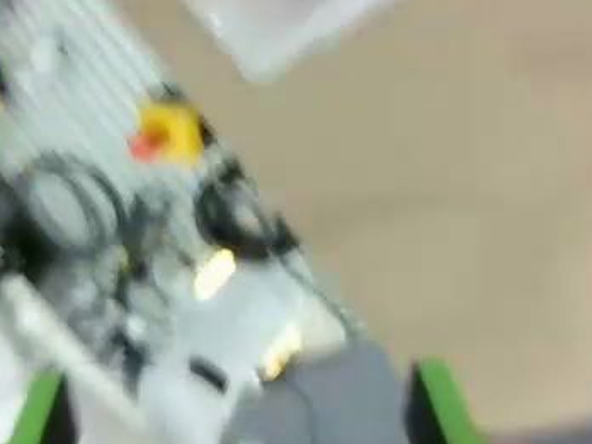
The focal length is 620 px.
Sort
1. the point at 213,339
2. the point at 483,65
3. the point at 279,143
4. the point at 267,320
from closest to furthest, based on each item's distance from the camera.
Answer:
the point at 483,65
the point at 279,143
the point at 213,339
the point at 267,320

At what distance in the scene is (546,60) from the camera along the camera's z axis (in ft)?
1.37

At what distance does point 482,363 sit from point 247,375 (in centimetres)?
28.9

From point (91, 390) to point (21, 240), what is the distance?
299 mm

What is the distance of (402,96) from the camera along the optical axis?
48.3 centimetres

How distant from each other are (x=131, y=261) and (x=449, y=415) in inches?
33.68

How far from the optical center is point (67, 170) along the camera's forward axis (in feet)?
2.97

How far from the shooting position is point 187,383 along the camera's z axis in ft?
2.23

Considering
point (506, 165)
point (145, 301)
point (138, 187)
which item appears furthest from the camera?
point (145, 301)

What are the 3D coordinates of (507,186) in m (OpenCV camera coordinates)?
(0.175, -0.028, 0.488)

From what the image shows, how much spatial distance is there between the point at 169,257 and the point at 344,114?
45.1 centimetres

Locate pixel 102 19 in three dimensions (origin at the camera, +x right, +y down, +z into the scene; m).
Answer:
(-0.241, -0.256, 0.724)

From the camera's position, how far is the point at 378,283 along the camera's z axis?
604 millimetres

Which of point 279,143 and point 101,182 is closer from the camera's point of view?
point 279,143

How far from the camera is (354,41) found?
47.3 centimetres

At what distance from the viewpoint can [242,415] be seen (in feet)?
8.34

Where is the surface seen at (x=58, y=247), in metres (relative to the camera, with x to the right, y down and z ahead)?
(-0.413, 0.047, 1.024)

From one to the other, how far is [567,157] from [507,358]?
23.2 cm

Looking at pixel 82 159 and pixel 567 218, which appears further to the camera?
pixel 82 159

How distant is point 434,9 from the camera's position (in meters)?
0.43

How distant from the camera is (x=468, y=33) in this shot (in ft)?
1.42

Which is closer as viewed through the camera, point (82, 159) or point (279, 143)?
point (279, 143)

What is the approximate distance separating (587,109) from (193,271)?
22.70 inches
